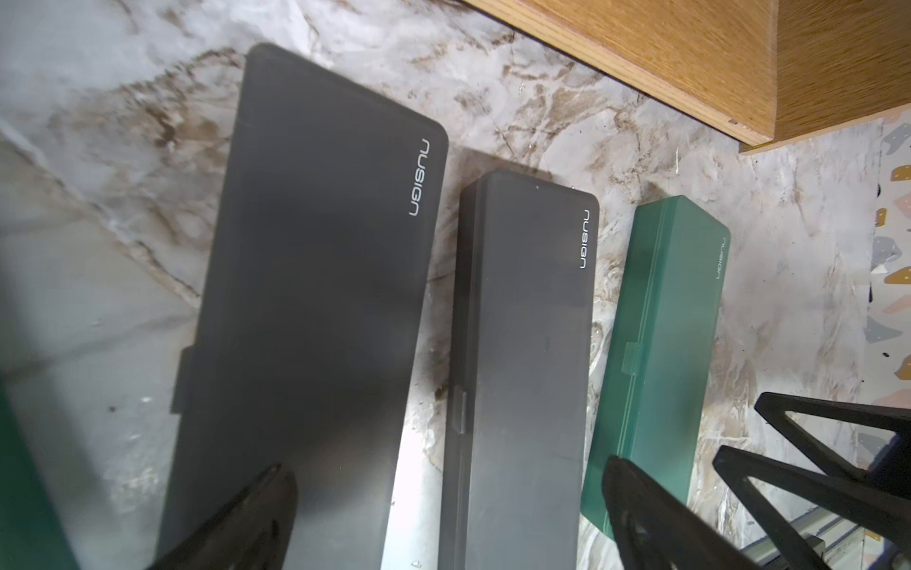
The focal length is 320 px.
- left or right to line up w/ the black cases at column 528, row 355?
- right
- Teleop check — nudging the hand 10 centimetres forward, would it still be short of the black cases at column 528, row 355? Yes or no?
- no
